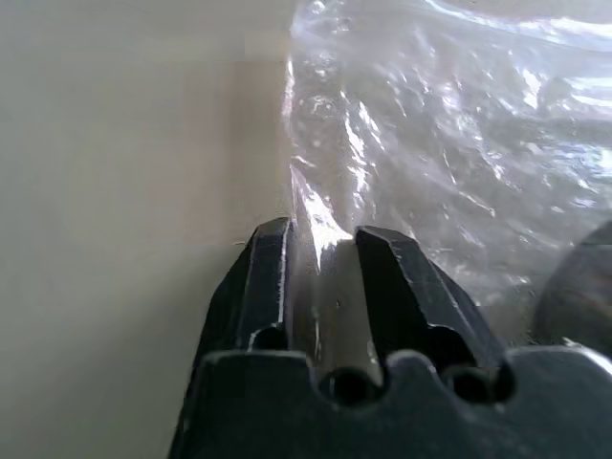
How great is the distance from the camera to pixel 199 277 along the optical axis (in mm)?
99

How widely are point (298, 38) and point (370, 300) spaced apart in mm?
87

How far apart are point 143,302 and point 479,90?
4.96 inches

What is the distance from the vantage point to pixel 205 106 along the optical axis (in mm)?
111

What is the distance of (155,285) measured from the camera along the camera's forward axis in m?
0.097

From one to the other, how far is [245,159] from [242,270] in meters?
0.042

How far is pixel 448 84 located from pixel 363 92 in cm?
3.1

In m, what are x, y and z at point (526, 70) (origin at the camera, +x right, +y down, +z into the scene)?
(0.080, -0.057, 0.133)

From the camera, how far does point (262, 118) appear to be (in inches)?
4.39

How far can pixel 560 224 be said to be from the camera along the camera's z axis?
115mm

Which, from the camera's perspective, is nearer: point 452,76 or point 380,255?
point 380,255

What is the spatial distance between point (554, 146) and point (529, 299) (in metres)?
0.054

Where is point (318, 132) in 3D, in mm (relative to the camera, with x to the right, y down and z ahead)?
(6, -30, 117)

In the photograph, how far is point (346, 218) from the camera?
0.110 meters

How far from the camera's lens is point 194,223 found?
0.340ft

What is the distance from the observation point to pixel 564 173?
0.394 ft

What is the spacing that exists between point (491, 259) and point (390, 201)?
34mm

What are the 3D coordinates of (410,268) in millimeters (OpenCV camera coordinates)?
(21, 8, 72)

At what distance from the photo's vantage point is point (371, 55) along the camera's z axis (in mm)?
126

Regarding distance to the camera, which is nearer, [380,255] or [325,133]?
[380,255]
